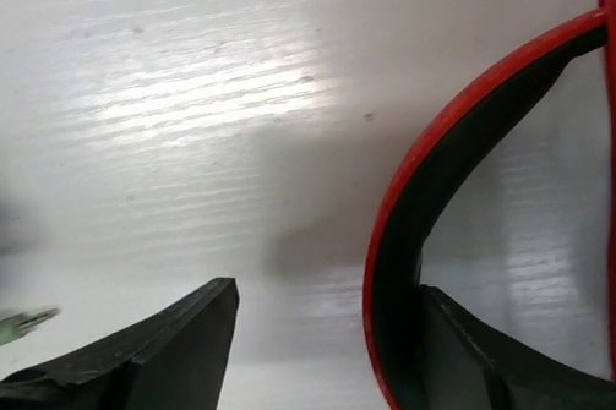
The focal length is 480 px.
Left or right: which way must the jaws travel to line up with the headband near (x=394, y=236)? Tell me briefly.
My answer: right.
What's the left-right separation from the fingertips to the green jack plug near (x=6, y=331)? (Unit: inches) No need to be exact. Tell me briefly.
5 inches to the left, approximately.
